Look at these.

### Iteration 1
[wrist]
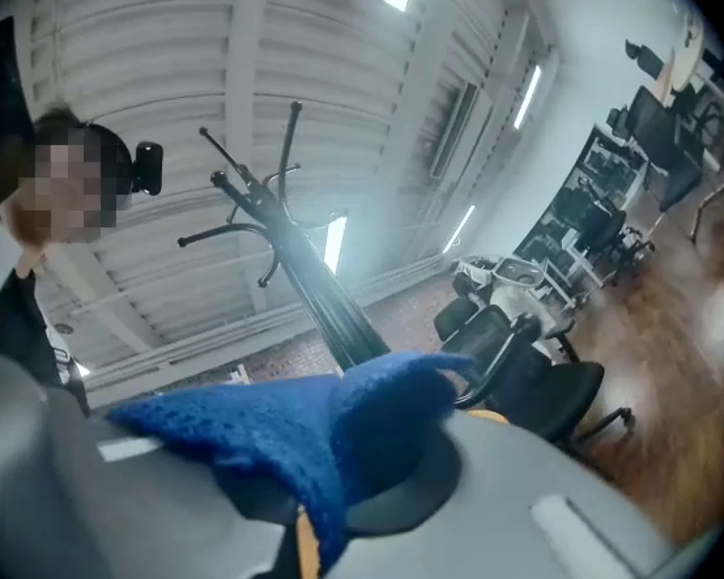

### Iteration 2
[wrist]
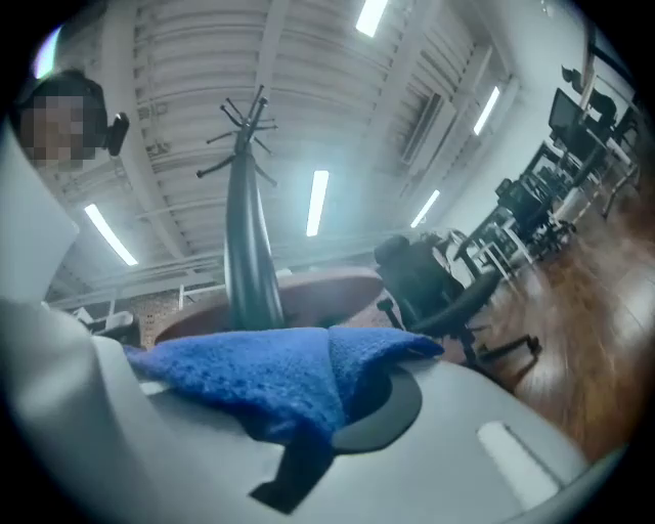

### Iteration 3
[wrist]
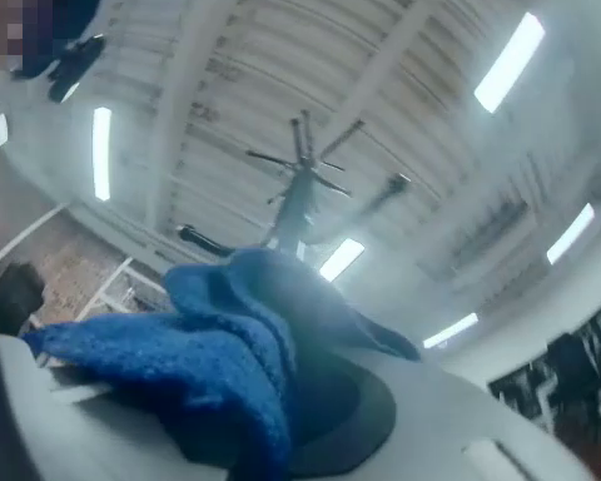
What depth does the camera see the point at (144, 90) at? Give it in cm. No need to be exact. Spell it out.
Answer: one hundred forty-nine centimetres
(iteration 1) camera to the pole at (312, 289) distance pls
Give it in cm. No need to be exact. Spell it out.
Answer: twenty-four centimetres
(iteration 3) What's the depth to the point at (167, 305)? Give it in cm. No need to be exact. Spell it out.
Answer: two hundred six centimetres
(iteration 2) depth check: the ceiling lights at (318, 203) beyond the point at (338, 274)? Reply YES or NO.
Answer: YES
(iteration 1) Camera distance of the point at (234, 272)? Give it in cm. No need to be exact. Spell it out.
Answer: two hundred fourteen centimetres
